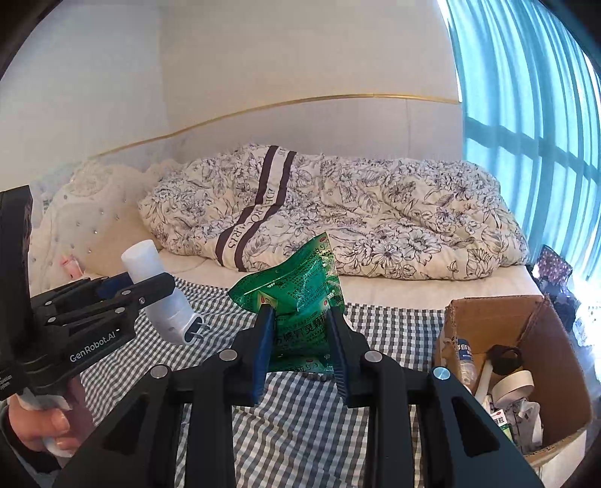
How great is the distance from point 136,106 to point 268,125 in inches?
42.90

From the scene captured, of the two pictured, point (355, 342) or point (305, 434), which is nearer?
point (355, 342)

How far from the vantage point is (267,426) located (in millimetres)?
306

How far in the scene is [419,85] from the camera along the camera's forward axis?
0.891 meters

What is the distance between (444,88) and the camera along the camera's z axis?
0.842 metres

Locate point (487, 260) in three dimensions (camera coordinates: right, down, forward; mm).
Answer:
(505, 21, 475)

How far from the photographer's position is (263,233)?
805mm

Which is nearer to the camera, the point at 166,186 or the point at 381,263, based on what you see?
the point at 381,263

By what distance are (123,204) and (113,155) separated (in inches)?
15.23

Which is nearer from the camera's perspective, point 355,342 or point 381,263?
point 355,342

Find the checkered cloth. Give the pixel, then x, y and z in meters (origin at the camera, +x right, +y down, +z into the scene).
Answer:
(301, 420), at (0.002, 0.282, 0.314)

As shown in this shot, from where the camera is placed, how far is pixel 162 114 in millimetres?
1411

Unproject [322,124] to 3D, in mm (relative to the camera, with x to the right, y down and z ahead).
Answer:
(130, -733, 1183)

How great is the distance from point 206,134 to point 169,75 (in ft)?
2.473

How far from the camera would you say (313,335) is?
11.8 cm

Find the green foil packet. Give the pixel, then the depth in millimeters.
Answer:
(301,300), 120 millimeters

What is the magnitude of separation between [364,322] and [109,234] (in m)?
1.412

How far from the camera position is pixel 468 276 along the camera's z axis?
509 millimetres

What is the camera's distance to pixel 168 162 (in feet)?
4.973

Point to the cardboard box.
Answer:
(556, 360)
